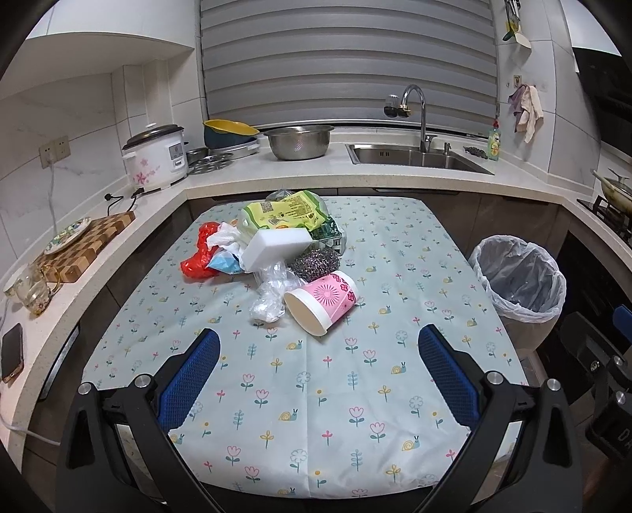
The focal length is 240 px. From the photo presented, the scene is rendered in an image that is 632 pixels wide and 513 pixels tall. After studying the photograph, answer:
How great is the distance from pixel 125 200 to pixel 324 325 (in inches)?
36.55

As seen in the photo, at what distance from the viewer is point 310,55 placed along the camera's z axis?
2.966ft

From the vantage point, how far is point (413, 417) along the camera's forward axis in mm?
205

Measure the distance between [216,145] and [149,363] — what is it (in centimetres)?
96.0

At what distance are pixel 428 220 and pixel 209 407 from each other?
1.919 feet

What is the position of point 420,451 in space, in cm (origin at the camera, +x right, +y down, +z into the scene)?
(10.5, 19.7, 17.0)

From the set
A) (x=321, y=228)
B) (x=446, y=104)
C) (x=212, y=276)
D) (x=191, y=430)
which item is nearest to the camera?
(x=191, y=430)

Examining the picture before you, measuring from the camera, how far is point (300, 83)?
1.001 metres

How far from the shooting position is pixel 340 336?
1.017 ft

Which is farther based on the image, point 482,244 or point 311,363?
point 482,244

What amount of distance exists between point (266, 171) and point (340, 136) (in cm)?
55.7

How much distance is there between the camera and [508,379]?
210 mm

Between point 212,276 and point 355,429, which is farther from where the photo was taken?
point 212,276

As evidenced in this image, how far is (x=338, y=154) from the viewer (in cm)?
89.9

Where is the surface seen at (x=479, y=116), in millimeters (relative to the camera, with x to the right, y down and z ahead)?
(943, -811, 1003)

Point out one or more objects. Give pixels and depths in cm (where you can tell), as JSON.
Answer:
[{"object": "floral tablecloth", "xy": [316, 415], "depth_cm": 22.1}, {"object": "white sponge", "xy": [277, 245], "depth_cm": 35.6}, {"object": "steel scrubber", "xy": [314, 261], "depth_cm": 38.6}, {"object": "green packet", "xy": [326, 233]}, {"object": "white bag", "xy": [223, 237], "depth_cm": 42.0}]

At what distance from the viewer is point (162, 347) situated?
297 mm

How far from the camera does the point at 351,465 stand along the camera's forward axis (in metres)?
0.170
